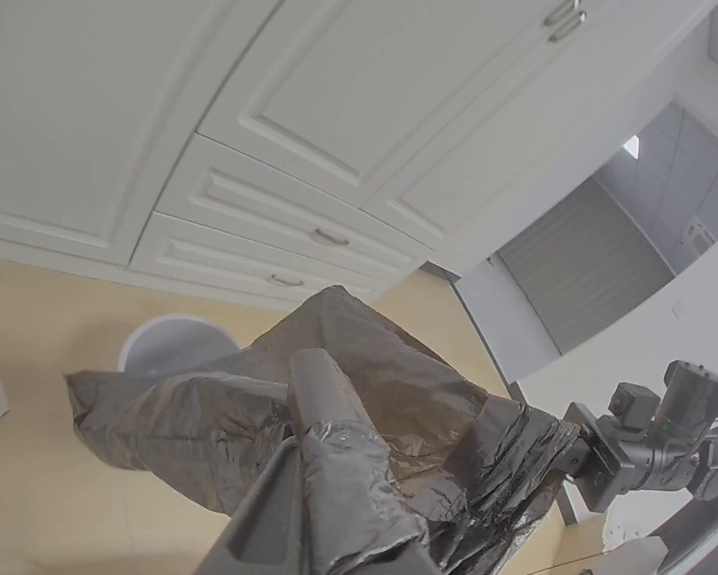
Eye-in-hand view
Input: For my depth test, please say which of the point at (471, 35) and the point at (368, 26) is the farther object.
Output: point at (471, 35)
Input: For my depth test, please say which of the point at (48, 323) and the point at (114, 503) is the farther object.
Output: point at (48, 323)
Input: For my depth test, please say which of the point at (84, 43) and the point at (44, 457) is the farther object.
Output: point at (44, 457)
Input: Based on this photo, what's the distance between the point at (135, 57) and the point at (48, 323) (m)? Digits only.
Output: 0.529
